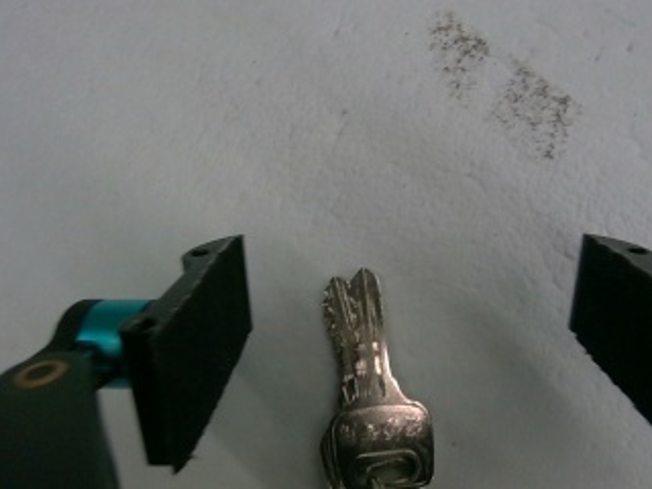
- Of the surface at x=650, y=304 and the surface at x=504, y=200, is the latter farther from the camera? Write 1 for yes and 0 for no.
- 1
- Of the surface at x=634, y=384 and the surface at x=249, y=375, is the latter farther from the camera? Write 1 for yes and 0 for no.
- 1
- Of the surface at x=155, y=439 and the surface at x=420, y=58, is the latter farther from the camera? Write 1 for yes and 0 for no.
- 1
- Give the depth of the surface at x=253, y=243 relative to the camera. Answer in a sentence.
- Looking through the camera, the surface at x=253, y=243 is about 12.0 cm away.
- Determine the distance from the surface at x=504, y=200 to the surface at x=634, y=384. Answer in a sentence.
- The distance separating the surface at x=504, y=200 and the surface at x=634, y=384 is roughly 5.7 cm.
